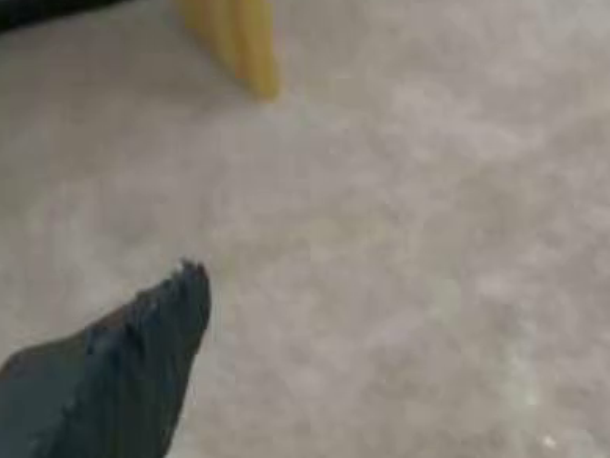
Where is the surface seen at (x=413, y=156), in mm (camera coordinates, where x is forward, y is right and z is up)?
(961, 139, 68)

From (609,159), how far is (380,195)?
28.2cm

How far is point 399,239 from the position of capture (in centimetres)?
83.4

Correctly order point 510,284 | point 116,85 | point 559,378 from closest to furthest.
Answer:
point 559,378
point 510,284
point 116,85

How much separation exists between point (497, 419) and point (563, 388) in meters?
0.066

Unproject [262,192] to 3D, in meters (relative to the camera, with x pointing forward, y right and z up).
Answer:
(0.952, -0.045, 0.032)

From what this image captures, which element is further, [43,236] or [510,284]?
[43,236]

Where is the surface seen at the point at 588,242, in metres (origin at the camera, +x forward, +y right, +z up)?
(0.778, 0.304, -0.010)

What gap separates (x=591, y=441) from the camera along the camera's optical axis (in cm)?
58.9

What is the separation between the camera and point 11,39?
1427 mm

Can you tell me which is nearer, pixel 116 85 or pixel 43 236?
pixel 43 236

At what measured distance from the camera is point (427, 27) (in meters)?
1.248

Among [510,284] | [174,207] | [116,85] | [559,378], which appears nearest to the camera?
[559,378]

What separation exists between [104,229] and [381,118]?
362 millimetres

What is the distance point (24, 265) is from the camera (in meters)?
0.911

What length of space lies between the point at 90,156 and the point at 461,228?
0.514 m

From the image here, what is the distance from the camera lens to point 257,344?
75.0 cm

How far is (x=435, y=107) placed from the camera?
1.042 meters

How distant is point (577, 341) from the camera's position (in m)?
0.674

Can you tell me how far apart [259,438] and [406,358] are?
143 millimetres

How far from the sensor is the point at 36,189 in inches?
40.78

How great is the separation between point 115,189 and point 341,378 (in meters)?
0.427

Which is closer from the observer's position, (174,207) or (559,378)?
(559,378)
